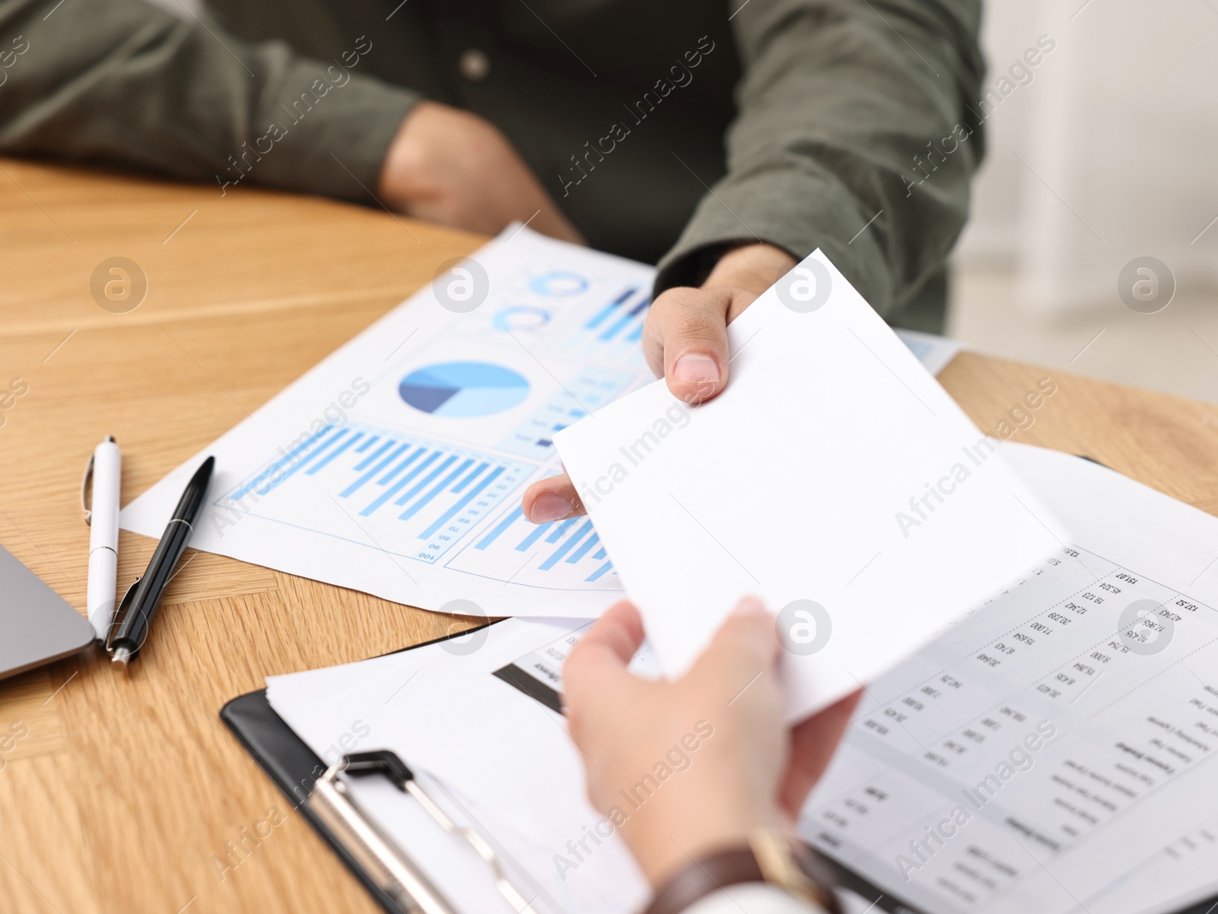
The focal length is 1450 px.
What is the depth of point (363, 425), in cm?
77.9
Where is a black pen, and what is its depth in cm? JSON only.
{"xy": [159, 569], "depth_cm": 66.7}
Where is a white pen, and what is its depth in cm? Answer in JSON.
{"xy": [103, 534], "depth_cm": 68.8}
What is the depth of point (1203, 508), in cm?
67.7
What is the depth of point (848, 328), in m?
0.605
